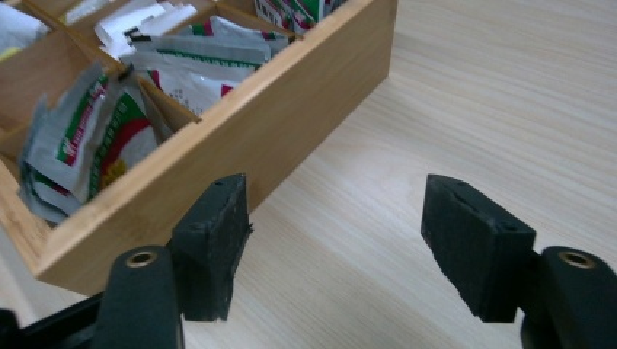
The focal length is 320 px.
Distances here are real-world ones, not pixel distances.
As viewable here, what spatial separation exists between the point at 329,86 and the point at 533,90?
0.155 m

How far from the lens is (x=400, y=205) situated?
0.187 meters

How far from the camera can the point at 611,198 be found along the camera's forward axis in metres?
0.177

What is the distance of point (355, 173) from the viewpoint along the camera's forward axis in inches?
7.96

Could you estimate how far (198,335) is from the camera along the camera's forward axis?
0.519 feet

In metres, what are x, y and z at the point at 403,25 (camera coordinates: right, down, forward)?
(0.087, -0.135, 0.285)

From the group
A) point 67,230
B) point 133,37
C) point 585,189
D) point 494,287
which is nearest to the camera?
point 494,287

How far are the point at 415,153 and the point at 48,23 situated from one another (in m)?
0.264

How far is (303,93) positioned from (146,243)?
0.348ft

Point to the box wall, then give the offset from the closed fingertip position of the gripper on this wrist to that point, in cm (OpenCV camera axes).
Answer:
(240, 137), offset (-4.1, -2.4, 3.7)

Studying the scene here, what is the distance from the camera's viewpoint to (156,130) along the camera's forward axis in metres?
0.169

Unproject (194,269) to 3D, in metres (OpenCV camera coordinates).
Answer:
(-0.024, 0.020, 0.067)

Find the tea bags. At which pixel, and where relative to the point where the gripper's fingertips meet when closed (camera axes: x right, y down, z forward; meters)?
[93,137], offset (-0.110, -0.024, 0.037)

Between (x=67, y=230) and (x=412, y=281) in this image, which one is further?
(x=412, y=281)

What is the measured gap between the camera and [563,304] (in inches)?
2.08

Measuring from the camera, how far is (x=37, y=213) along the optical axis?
111 millimetres

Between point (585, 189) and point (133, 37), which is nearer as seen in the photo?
point (133, 37)

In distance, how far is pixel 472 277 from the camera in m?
0.073

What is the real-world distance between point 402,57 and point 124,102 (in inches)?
8.21
